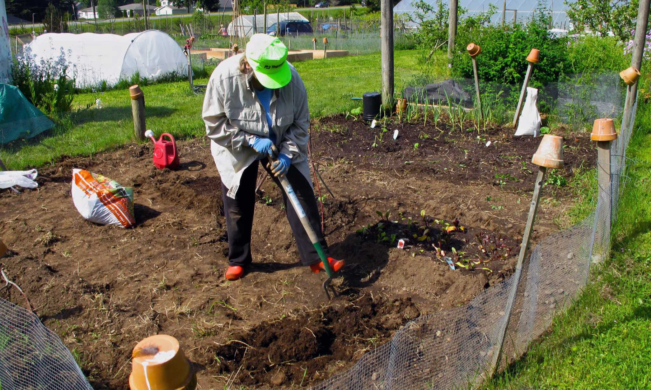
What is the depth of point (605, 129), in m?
3.129
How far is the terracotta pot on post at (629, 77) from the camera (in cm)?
374.8
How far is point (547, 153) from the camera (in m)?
2.334
